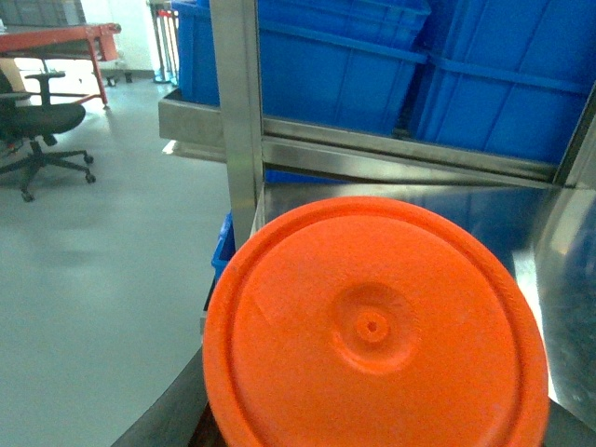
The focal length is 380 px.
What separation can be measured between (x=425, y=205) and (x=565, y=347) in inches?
12.23

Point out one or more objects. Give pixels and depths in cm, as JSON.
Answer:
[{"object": "round orange lid", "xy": [372, 326], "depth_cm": 6.5}]

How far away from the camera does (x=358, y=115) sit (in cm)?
77.3

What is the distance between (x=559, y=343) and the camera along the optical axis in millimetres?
389

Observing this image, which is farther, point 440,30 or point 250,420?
point 440,30

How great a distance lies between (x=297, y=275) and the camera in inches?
2.59

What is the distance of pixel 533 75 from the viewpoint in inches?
26.17

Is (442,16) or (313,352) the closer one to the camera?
(313,352)

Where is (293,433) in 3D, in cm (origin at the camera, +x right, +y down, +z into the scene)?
(-0.2, 3.4, 6.2)

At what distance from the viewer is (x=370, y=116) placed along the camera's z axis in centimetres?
77.5

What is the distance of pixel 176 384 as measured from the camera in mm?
73

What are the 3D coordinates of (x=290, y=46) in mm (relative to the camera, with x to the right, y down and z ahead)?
(-26, -347, 699)

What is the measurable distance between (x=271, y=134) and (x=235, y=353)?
2.226ft

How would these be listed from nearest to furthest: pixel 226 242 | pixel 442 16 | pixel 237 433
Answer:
pixel 237 433 < pixel 442 16 < pixel 226 242

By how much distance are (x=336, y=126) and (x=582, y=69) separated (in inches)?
17.63

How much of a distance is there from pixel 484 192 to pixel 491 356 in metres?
0.699

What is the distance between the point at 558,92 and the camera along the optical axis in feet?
2.244

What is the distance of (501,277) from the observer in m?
0.066
